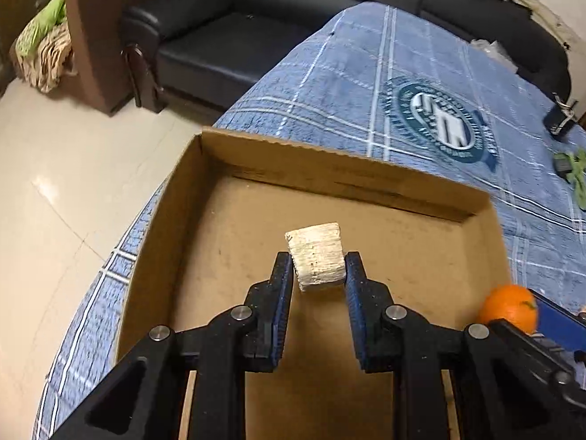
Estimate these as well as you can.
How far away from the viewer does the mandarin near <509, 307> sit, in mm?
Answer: around 101 mm
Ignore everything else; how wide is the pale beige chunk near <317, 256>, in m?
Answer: around 0.021 m
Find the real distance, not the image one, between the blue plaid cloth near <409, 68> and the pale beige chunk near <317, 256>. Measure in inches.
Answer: around 12.1 in
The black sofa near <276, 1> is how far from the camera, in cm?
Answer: around 100.9 cm
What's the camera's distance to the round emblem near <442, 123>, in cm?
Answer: around 26.9 cm
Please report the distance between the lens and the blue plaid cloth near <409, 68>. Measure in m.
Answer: around 0.322 m
